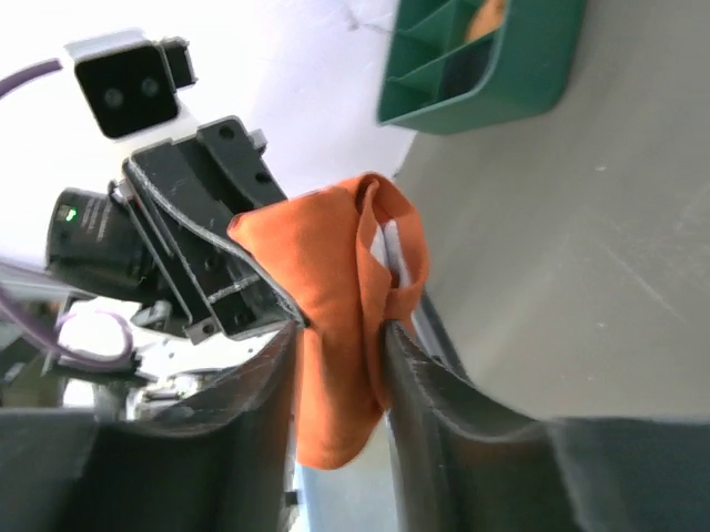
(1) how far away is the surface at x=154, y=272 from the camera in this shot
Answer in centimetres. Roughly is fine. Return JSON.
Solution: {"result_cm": 29}
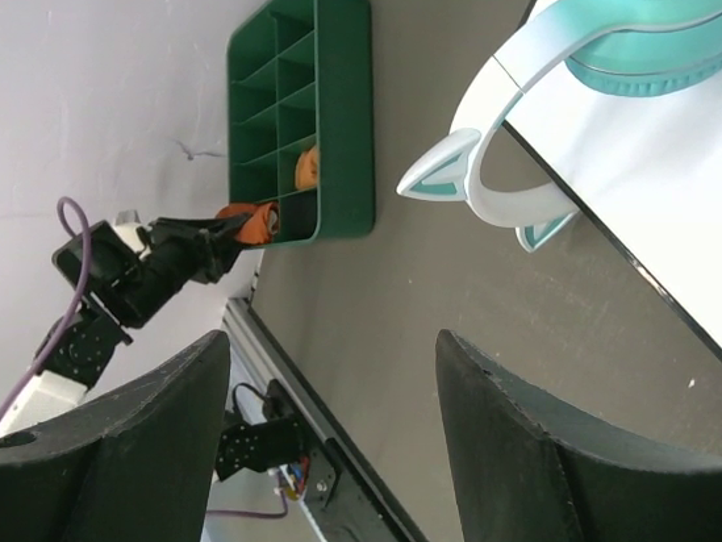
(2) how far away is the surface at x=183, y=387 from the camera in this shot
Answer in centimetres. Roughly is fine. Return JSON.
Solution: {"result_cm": 10}
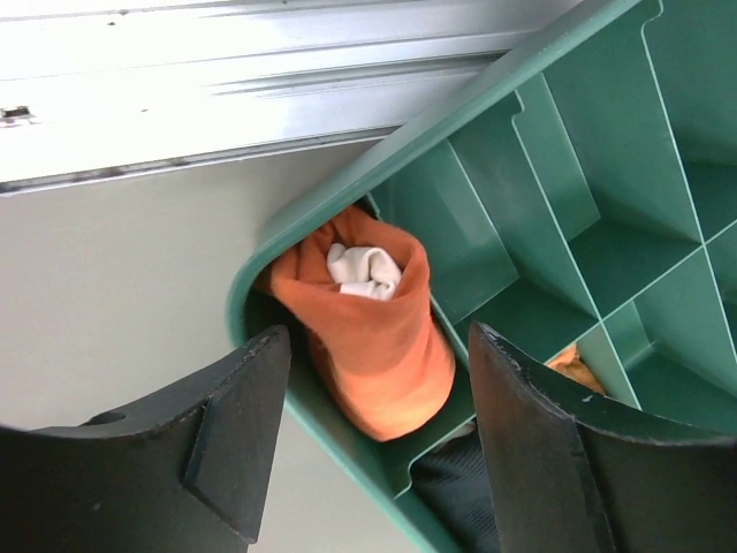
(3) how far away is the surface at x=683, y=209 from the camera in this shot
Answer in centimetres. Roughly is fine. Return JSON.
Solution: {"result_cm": 20}
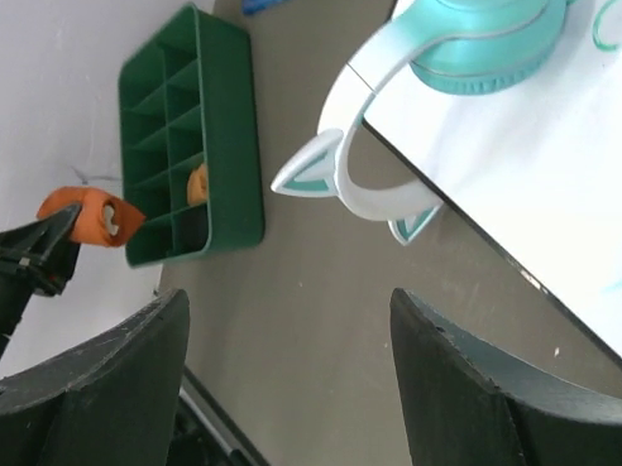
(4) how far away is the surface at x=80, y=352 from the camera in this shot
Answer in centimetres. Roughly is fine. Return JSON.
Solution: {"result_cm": 9}
